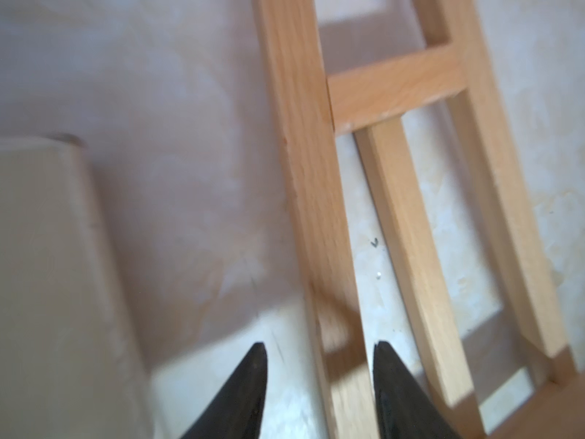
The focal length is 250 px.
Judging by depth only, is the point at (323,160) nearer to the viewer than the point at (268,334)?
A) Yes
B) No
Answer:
A)
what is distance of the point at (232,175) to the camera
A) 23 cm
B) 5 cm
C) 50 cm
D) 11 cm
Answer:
D)
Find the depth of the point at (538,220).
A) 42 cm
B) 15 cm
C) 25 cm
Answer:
B)
